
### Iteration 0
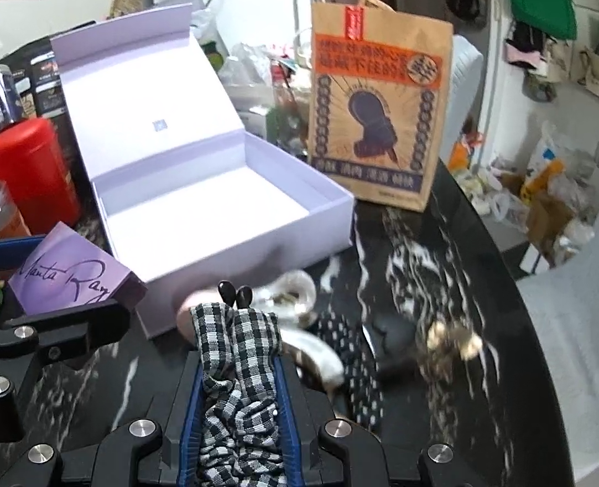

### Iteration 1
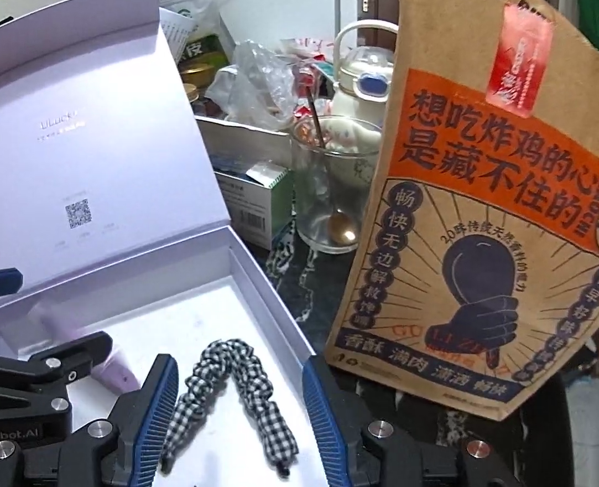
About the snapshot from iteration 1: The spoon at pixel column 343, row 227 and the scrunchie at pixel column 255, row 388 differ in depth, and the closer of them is the scrunchie.
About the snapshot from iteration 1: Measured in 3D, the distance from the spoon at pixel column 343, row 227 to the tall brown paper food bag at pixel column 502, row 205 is 20.4 cm.
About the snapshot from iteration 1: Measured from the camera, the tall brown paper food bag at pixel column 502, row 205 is 12.5 cm away.
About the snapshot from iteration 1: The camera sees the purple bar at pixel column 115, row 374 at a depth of 18.9 cm.
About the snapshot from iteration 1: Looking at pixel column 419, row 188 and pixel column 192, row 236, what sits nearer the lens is pixel column 419, row 188.
